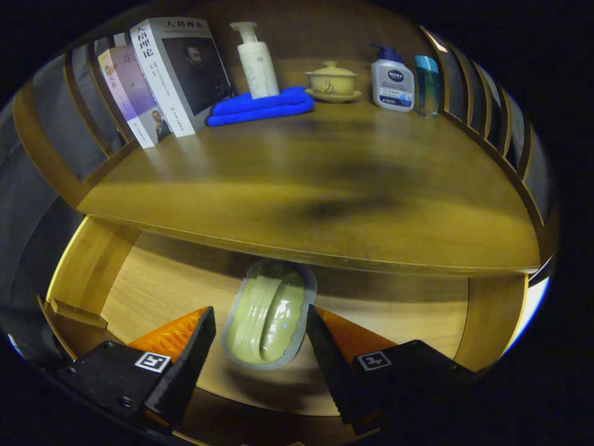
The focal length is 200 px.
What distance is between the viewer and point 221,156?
162 mm

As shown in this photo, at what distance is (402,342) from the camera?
13.8cm

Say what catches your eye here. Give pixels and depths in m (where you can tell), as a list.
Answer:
- white pump bottle [256,59]
- blue bottle [427,83]
- saucer [335,98]: 0.230 m
- folded blue cloth [263,107]: 0.204 m
- wooden countertop [296,179]: 0.131 m
- clear grey-edged pack [268,315]

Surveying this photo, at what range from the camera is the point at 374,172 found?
0.432 ft

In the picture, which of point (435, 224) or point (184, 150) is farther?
point (184, 150)

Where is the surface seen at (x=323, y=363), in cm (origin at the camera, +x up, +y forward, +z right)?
(-8.8, 8.6, 1.9)

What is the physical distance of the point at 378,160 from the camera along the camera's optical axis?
0.466 feet

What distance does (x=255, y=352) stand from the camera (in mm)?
128

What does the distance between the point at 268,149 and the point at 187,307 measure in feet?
0.65

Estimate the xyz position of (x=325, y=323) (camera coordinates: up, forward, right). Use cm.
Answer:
(-7.0, 11.1, 2.0)

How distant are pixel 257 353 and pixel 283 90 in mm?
387

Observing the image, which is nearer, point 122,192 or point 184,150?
point 122,192

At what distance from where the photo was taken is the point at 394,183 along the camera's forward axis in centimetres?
12.4

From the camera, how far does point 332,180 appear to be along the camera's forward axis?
0.13 meters

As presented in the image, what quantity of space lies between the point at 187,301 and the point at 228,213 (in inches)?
5.62

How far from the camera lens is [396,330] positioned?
14.9 centimetres

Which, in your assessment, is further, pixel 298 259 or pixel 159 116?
pixel 159 116

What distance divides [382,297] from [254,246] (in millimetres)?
145
